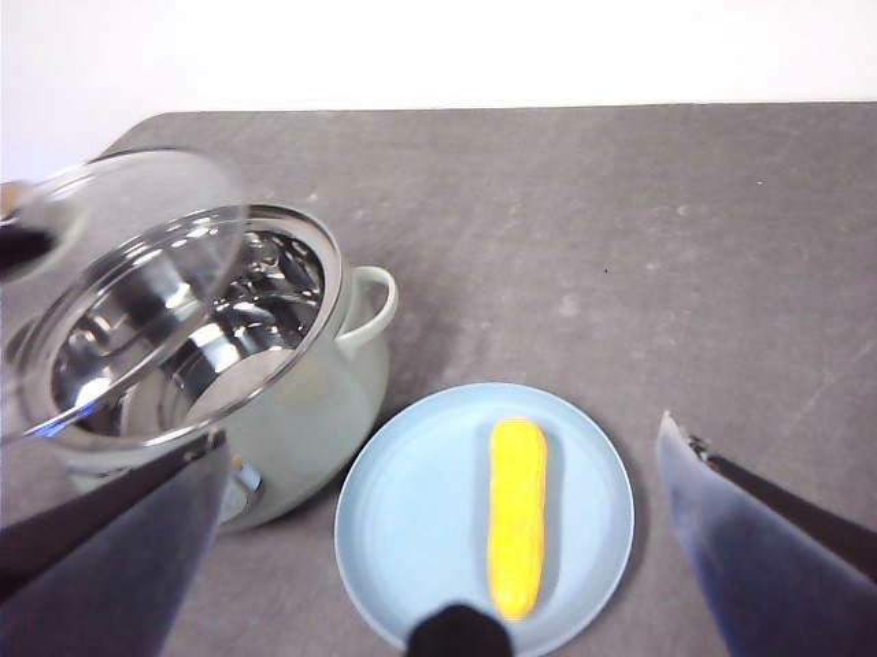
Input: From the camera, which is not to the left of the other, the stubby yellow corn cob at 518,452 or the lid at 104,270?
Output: The stubby yellow corn cob.
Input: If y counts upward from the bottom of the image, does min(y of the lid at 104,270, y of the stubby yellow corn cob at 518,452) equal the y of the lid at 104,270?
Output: No.
